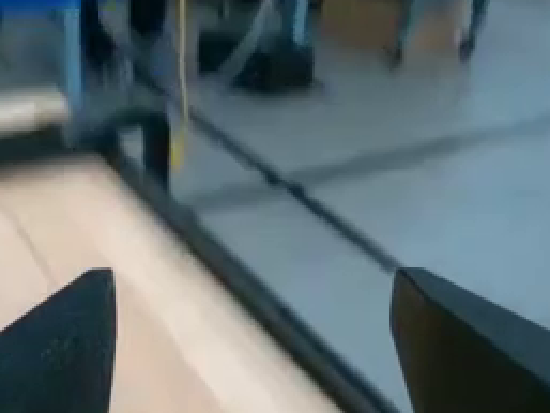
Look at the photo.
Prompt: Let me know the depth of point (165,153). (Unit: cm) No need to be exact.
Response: 75 cm.

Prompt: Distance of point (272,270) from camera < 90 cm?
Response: Nope.

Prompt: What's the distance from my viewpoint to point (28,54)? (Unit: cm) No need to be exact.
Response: 322 cm.

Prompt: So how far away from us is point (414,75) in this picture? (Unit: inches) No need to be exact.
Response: 140 in.

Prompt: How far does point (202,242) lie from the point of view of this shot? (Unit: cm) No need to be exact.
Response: 57 cm.

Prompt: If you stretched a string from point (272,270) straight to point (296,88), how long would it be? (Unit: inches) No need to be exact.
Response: 56 in.

